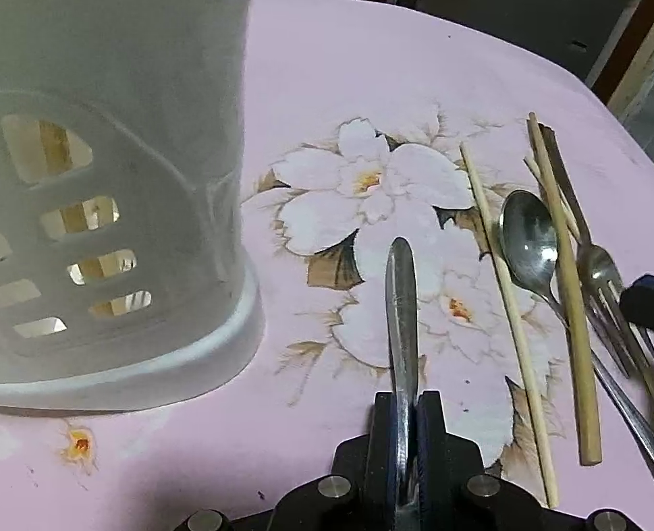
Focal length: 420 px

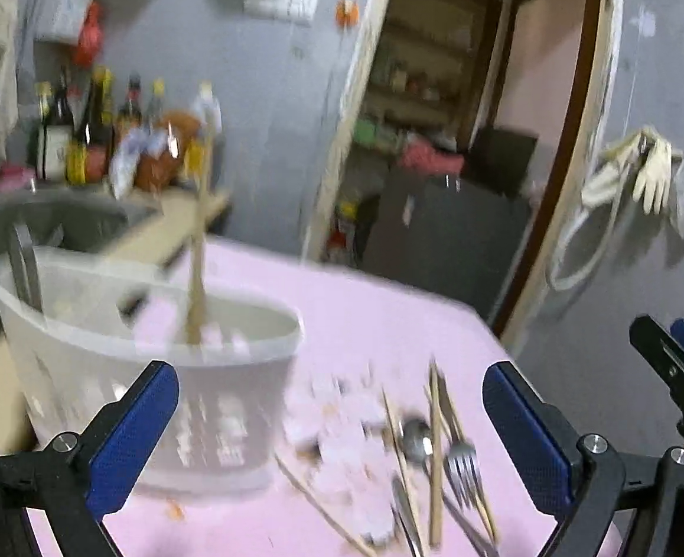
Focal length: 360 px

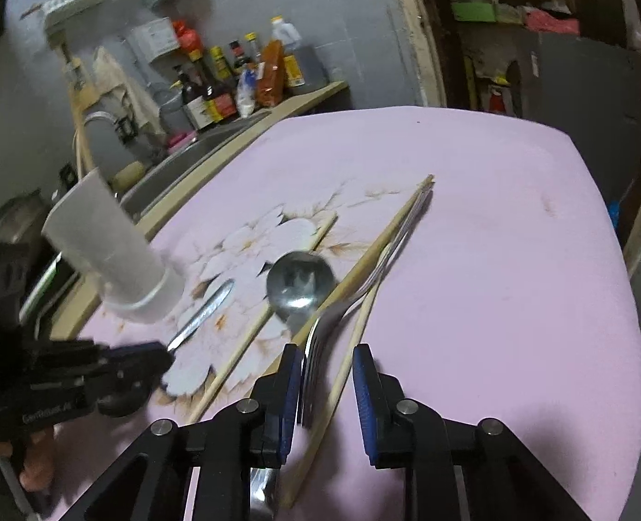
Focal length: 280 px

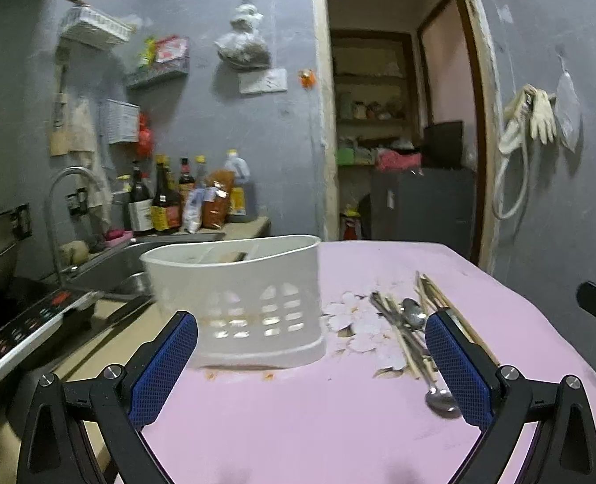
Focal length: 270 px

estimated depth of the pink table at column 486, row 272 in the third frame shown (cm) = 14
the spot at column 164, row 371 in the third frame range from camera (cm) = 16
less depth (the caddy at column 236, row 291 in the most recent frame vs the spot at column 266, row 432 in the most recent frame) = spot at column 266, row 432 in the most recent frame
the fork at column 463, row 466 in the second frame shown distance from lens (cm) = 27
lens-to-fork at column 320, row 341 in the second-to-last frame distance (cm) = 14
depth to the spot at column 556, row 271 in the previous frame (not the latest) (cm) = 12
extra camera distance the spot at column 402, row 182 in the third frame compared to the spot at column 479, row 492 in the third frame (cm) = 18
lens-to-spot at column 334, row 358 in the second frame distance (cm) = 38
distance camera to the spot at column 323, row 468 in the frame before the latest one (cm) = 10
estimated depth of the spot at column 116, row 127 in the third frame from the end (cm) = 69
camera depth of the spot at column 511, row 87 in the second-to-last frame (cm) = 108
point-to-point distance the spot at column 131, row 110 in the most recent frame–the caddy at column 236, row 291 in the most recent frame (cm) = 91
